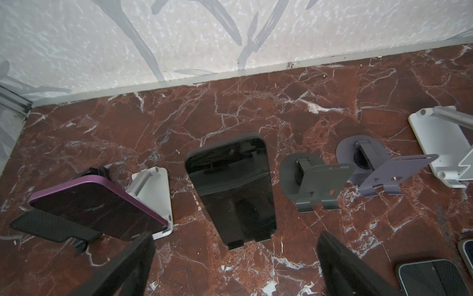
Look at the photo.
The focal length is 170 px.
### If I pad the canvas so the purple-edged phone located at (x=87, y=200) ends up centred, which side needs the extra padding, right or left?
left

### From the camera's view, is it false that the purple-edged phone is to the left of the gripper?
no

